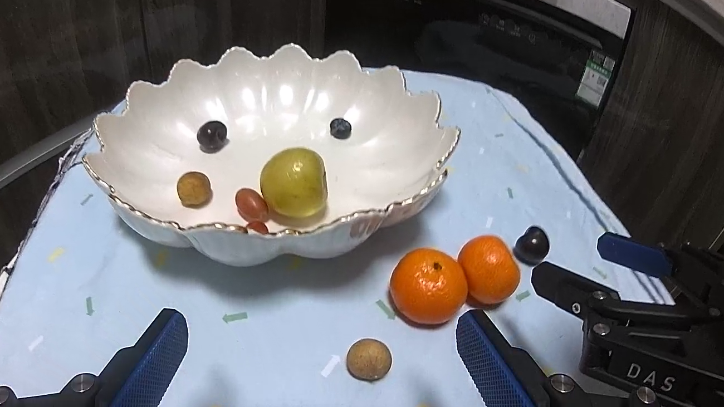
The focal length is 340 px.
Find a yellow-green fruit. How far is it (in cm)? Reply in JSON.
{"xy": [293, 177], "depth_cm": 21.6}
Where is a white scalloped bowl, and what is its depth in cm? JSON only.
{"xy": [277, 102], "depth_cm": 34.7}
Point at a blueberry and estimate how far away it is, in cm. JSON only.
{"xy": [213, 132], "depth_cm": 28.8}
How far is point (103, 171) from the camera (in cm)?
19.5
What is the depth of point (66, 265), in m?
0.203
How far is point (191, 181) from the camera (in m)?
0.234
